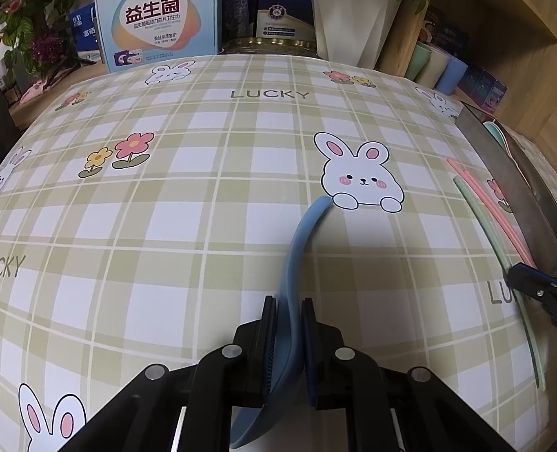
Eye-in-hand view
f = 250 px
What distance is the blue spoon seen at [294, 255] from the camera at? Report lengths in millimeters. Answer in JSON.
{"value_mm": 142}
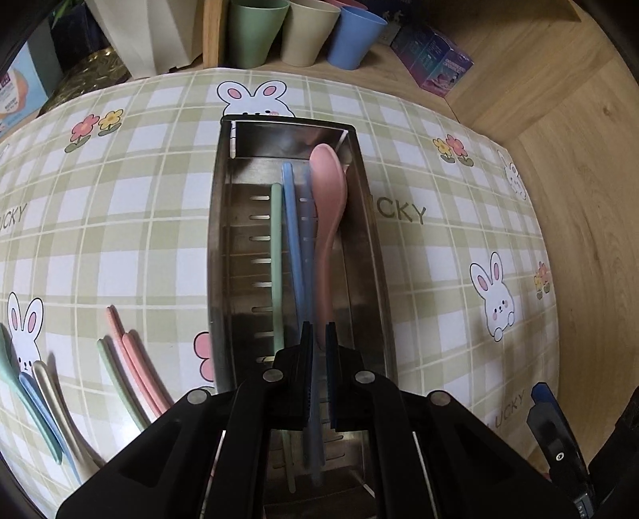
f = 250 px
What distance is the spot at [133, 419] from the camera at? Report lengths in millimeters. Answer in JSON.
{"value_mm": 105}
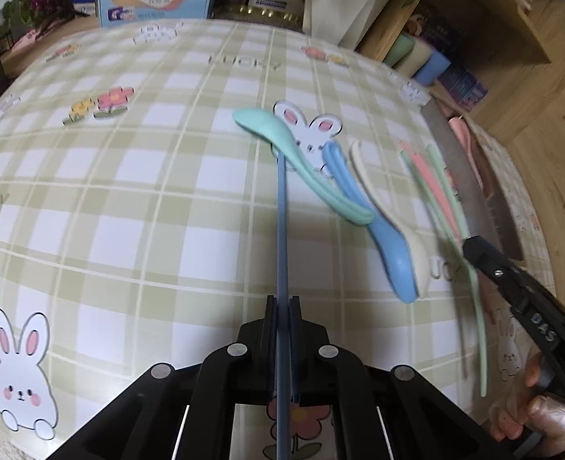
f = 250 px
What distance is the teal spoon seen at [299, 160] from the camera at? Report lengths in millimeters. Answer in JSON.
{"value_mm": 189}
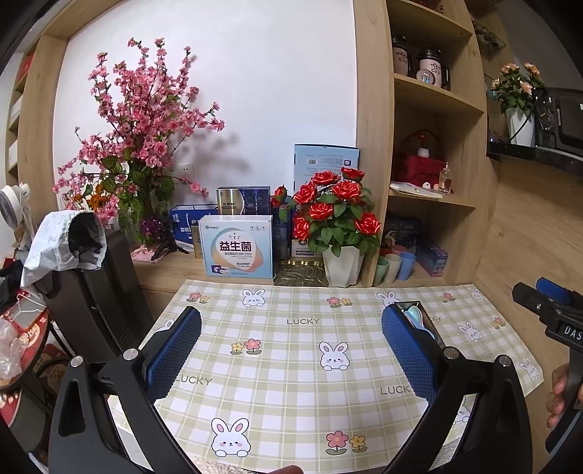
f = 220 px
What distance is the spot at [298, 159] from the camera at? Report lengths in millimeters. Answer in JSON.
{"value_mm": 880}
